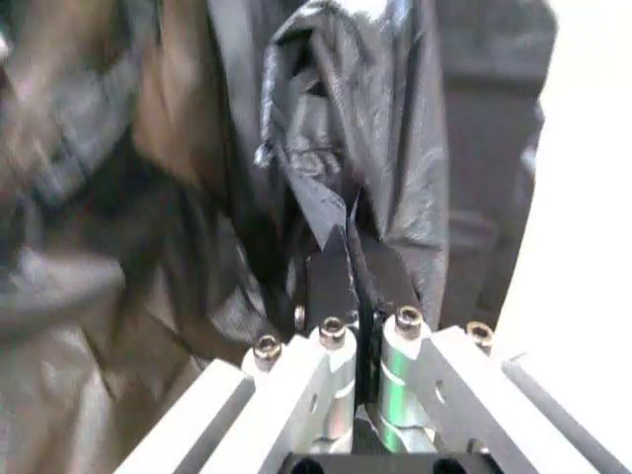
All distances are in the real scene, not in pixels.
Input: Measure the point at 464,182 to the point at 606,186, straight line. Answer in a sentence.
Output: The vector from the point at 464,182 to the point at 606,186 has a length of 4.5 inches.
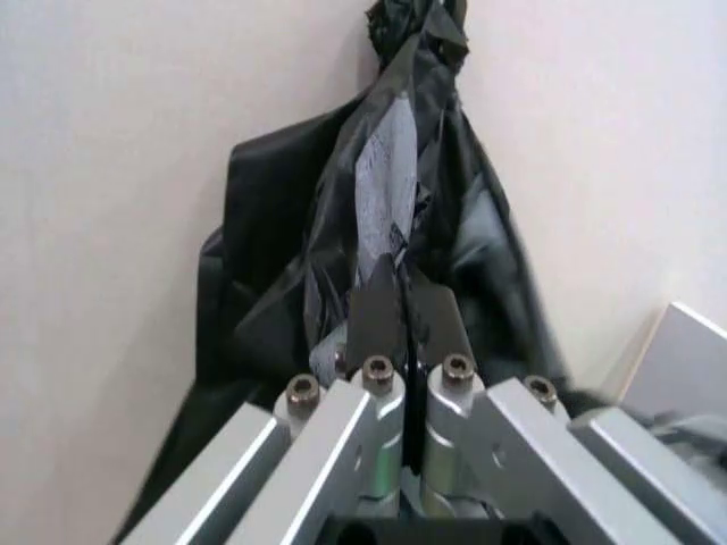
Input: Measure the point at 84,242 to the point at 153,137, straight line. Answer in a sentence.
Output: The vector from the point at 84,242 to the point at 153,137 has a length of 3.0 inches.
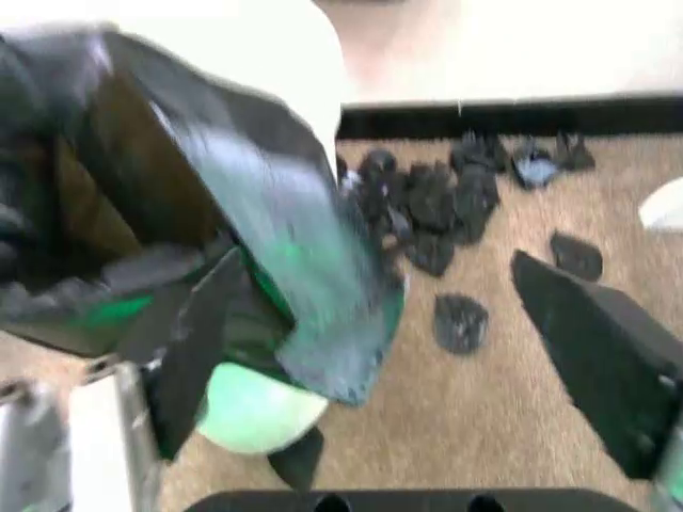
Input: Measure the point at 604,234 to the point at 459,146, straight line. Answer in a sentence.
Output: The vector from the point at 604,234 to the point at 459,146 has a length of 8.6 inches.
